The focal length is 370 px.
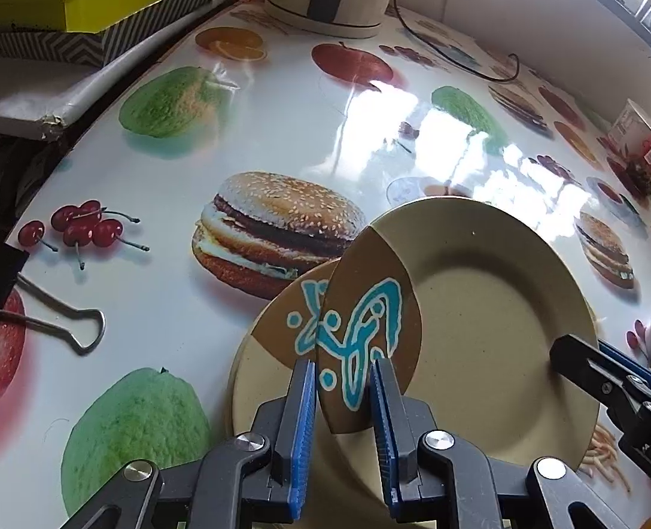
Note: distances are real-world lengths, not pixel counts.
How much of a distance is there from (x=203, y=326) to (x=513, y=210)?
0.794 ft

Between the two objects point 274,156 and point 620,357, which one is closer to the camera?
point 620,357

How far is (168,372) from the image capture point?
148 millimetres

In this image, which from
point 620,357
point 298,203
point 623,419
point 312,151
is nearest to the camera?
point 623,419

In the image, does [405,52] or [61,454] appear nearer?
[61,454]

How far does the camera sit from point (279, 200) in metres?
0.211

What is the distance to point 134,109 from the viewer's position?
222 mm

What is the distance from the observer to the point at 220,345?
16.1 cm

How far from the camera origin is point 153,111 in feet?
0.739

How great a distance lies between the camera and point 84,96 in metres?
0.231

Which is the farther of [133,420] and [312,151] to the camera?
[312,151]

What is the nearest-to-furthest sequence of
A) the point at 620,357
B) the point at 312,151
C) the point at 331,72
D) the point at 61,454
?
1. the point at 61,454
2. the point at 620,357
3. the point at 312,151
4. the point at 331,72

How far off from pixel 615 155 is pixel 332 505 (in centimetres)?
64.6

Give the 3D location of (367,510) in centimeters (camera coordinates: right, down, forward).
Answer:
(1.5, 9.0, 11.3)

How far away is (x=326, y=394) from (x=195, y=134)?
190 mm

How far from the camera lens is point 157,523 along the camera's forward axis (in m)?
0.057

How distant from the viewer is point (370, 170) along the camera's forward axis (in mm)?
243

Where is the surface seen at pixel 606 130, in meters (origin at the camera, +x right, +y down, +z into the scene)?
(0.518, -0.256, 0.503)

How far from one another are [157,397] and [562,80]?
0.765 m

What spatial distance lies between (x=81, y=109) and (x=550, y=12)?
690 mm

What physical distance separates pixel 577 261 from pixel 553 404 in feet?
0.575

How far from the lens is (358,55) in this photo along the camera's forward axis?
33.4 cm

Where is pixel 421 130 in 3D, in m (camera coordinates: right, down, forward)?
(0.079, -0.112, 0.286)
